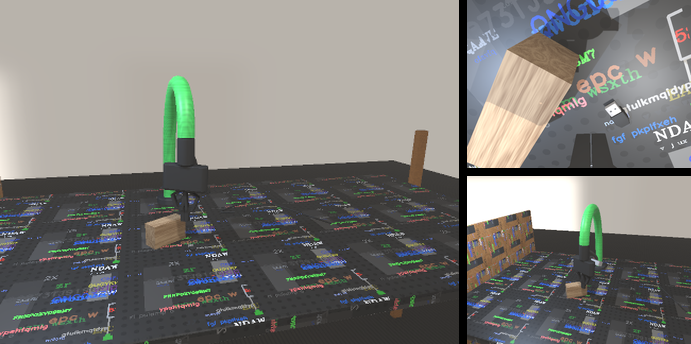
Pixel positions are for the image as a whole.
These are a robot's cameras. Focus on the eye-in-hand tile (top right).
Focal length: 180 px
Looking at this photo, would you say the block near (520,103) is nearer to the camera than the plug near (617,114)? Answer yes or no. yes
Distance of the block near (520,103) relative to the plug near (617,114)? 99 millimeters
From the camera, how far is point (542,14)? 148 millimeters
Between point (566,98) and point (621,3), what's closest to the camera? point (621,3)
